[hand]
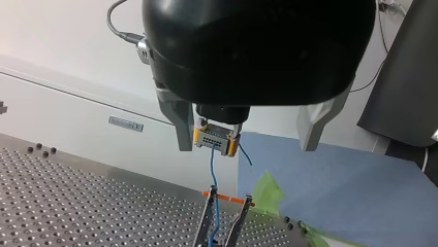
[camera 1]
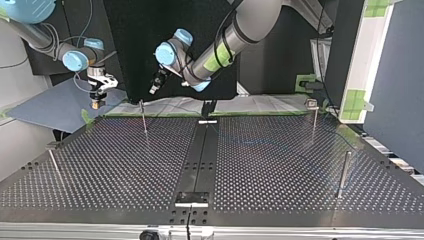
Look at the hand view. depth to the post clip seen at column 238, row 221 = 244 mm
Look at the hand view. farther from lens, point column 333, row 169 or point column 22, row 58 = point column 22, row 58
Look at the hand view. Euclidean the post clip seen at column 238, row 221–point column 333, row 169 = 832 mm
